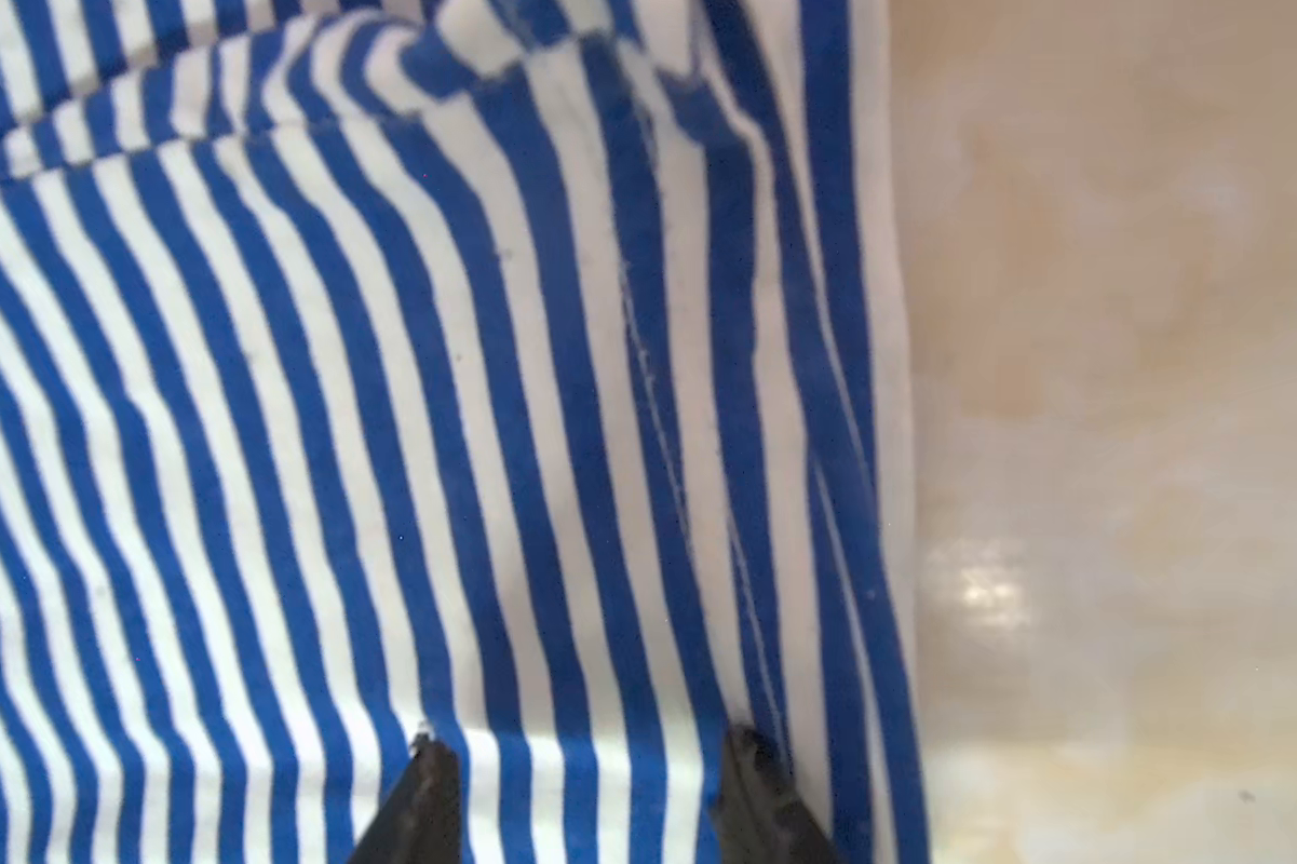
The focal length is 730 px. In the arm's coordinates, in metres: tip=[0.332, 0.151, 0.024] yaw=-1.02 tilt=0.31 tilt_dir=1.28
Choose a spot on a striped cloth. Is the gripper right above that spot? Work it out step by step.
Striped cloth: at (244, 329)
Going straight down, the gripper lands at: (594, 712)
Offset right in the picture ≈ -0.049 m
Offset up in the picture ≈ 0.051 m
Picture right, in the arm's axes = (cos(yaw), sin(yaw)) = (cos(-1.02), sin(-1.02)) = (0.523, -0.852)
Picture up, in the arm's axes = (-sin(yaw), cos(yaw)) = (0.852, 0.523)
Move = offset right · picture right + offset up · picture up = -0.049 · (0.523, -0.852) + 0.051 · (0.852, 0.523) = (0.018, 0.068) m
New position = tip + move = (0.332, 0.151) + (0.018, 0.068) = (0.350, 0.219) m
Length of the move = √(0.018² + 0.068²) = 0.070 m
Lined up (within 0.02 m)? 0.070 ≥ 0.02, so no
